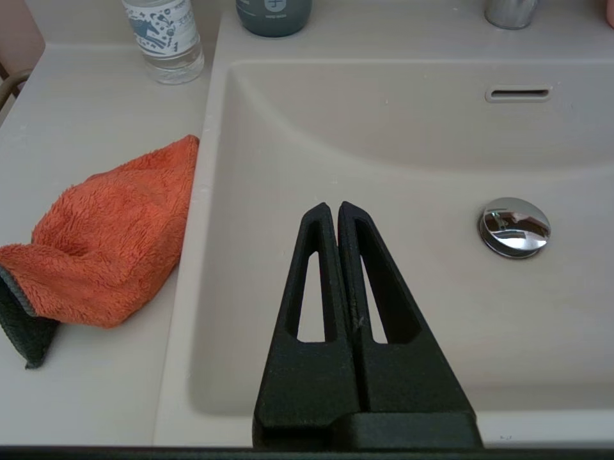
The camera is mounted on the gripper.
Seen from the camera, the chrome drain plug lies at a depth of 412 mm.
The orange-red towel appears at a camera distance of 352 mm.
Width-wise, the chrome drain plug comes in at 67 mm.
